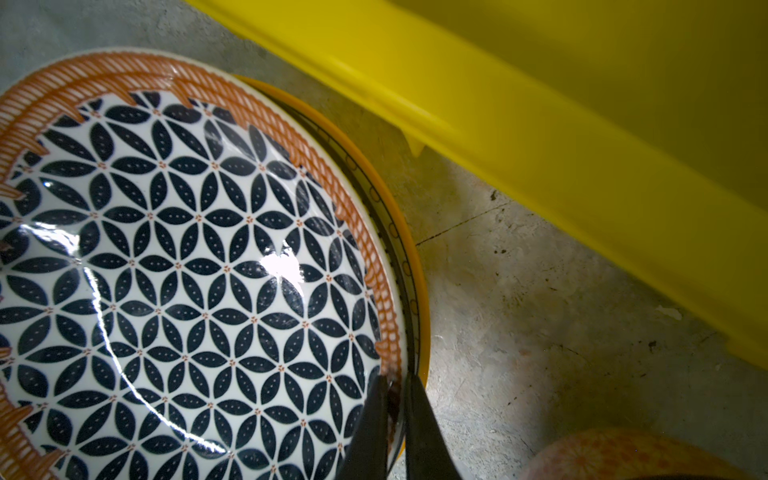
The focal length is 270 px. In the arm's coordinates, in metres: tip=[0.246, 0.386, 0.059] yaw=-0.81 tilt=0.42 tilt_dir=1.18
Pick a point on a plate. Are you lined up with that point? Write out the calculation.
Plate: at (204, 329)
Spot straight below the gripper: (409, 327)
Offset right in the picture ≈ -0.101 m
Offset up in the picture ≈ 0.002 m
Picture right, in the arm's axes = (cos(yaw), sin(yaw)) = (cos(-0.81), sin(-0.81)) = (0.689, -0.724)
Picture up, in the arm's axes = (-sin(yaw), cos(yaw)) = (0.724, 0.689)
Move = offset right × picture right + offset up × picture up = -0.101 × (0.689, -0.724) + 0.002 × (0.724, 0.689) = (-0.068, 0.075) m
New position = tip + move = (0.246, 0.386) + (-0.068, 0.075) = (0.178, 0.461) m
Length of the move = √((-0.068)² + 0.075²) = 0.101 m
Lined up (within 0.02 m)? 0.101 ≥ 0.02, so no
